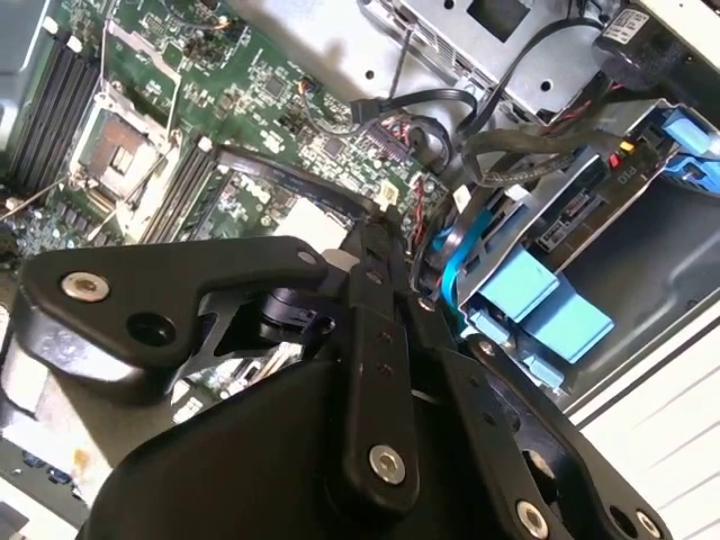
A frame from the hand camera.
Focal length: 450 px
Looking at this photo, what's the depth of the point at (x=402, y=164)?
A: 80 mm
B: 316 mm
C: 159 mm
D: 629 mm
=> B
How far is the point at (x=501, y=86) away from the point at (x=286, y=272)?
A: 327 mm
B: 168 mm
C: 86 mm
D: 44 mm
=> B
From the point at (x=402, y=164), how far is the point at (x=46, y=145)?
A: 291 mm
B: 1401 mm
C: 638 mm
=> A
Looking at this photo, would you say the point at (x=46, y=145) is nearer to the camera than the point at (x=286, y=272)?
A: No
B: Yes
=> A
Give me the range from the camera to the point at (x=501, y=86).
A: 215 mm
B: 51 mm
C: 82 mm
D: 133 mm
=> A
